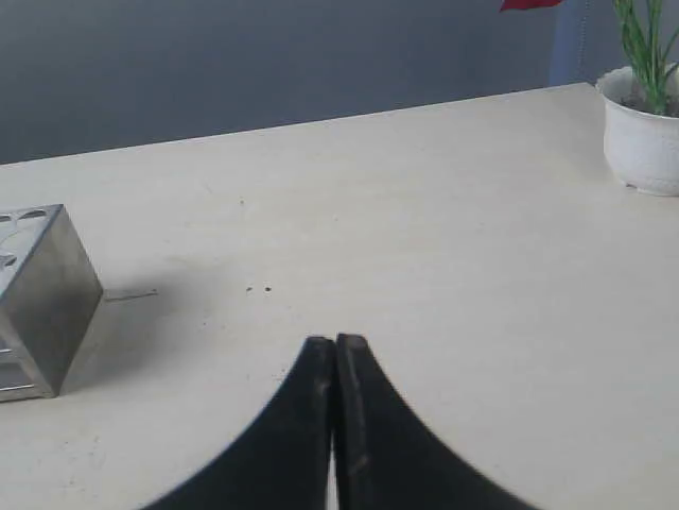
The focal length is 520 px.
Input: Looking at this frame, how far are the fingertips from the white pot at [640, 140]?
[1] 44 centimetres
[2] 78 centimetres
Output: 1
